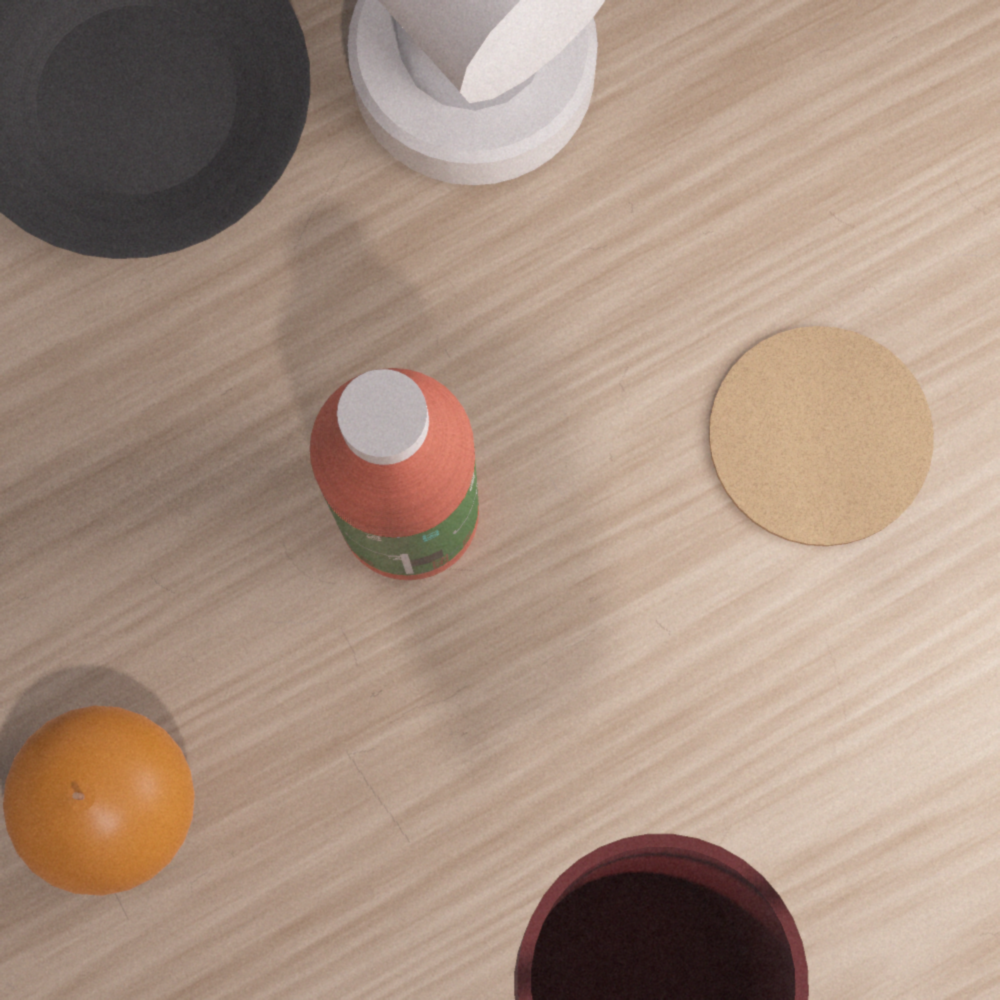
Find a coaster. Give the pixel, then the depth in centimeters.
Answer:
[821, 436], 85.6 centimeters

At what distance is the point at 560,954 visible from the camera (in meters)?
0.56

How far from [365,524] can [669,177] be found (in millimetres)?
250

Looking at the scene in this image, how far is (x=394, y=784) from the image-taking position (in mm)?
834

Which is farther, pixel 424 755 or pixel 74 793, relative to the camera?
pixel 424 755

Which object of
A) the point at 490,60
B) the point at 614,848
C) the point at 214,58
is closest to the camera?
the point at 614,848

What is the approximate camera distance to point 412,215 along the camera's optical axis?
0.88 metres

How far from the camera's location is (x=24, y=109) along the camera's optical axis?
88.2 cm

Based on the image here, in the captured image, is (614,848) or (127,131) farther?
(127,131)

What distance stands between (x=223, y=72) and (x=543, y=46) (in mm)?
175

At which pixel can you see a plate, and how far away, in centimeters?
(145, 118), 88.3 centimeters

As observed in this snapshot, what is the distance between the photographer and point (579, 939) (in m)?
0.56

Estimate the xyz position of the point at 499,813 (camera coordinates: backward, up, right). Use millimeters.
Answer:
(-831, -129, 0)

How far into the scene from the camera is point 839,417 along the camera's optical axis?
857mm

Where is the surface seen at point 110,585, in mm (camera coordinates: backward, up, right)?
(-849, -36, -164)

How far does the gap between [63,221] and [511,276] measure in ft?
0.64

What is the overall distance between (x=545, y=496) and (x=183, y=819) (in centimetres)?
20.2

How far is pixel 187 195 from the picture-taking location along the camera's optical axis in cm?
87.2

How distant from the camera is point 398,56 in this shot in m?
0.85
